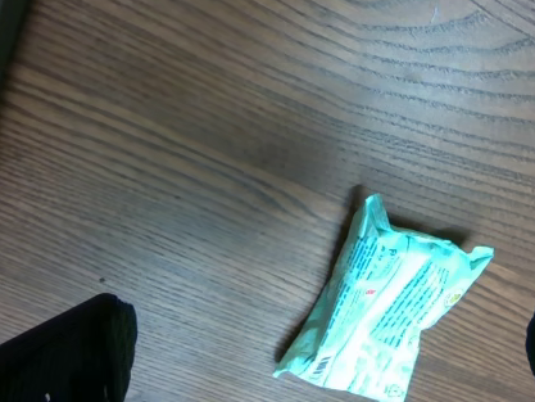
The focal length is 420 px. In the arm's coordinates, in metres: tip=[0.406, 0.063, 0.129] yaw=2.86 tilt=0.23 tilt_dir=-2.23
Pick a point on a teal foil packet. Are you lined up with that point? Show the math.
Teal foil packet: pixel (404, 274)
Where the gripper would land: (304, 174)
Offset right in the picture ≈ 0.051 m
Offset up in the picture ≈ -0.046 m
Picture right, in the arm's axes = (cos(yaw), sin(yaw)) = (cos(2.86), sin(2.86)) = (-0.961, 0.278)
Picture up, in the arm's axes = (-sin(yaw), cos(yaw)) = (-0.278, -0.961)
Move = offset right × picture right + offset up × picture up = 0.051 × (-0.961, 0.278) + (-0.046) × (-0.278, -0.961) = (-0.036, 0.058) m
Goal = tip + move = (0.406, 0.063) + (-0.036, 0.058) = (0.370, 0.121) m
Length of the move = √((-0.036)² + 0.058²) = 0.068 m
Lined up (within 0.02 m)? 0.068 ≥ 0.02, so no
